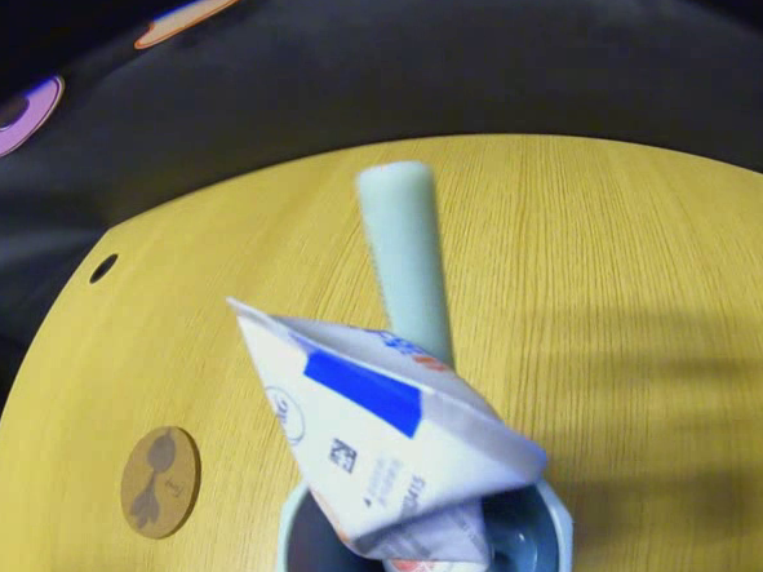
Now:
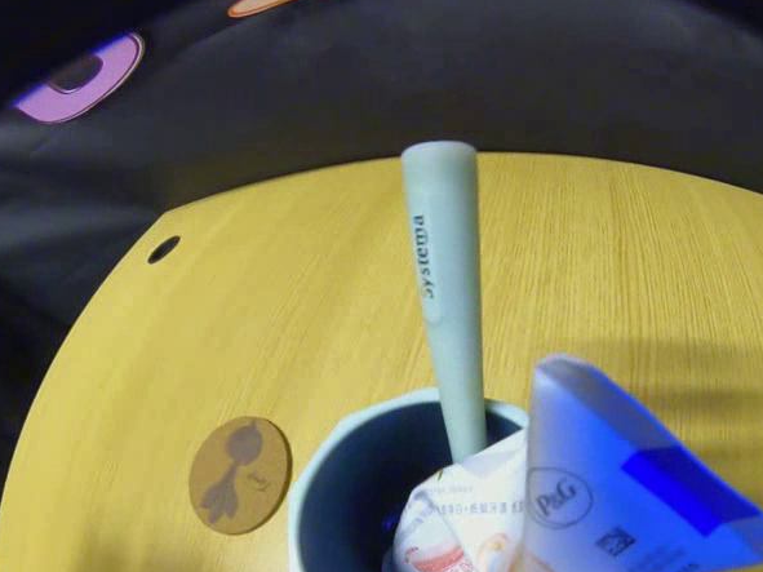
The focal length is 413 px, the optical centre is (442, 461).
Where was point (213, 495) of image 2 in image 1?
[140, 502]
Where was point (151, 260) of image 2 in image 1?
[93, 279]
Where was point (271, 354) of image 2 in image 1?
[186, 363]
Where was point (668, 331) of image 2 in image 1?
[567, 300]
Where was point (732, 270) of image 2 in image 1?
[649, 231]
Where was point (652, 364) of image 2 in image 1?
[550, 337]
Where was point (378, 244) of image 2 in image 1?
[284, 245]
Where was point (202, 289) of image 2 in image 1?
[133, 305]
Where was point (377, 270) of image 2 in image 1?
[280, 271]
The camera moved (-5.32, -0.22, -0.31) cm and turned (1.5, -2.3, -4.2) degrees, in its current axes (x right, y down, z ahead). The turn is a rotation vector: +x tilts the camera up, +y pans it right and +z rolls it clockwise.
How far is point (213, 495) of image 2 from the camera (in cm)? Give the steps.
Same point in image 1: (140, 502)
Lens distortion: too large to triangulate
Estimated depth ~ 24.8 cm
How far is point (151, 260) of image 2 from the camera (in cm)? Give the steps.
Same point in image 1: (93, 279)
Lens distortion: too large to triangulate
Estimated depth ~ 39.5 cm
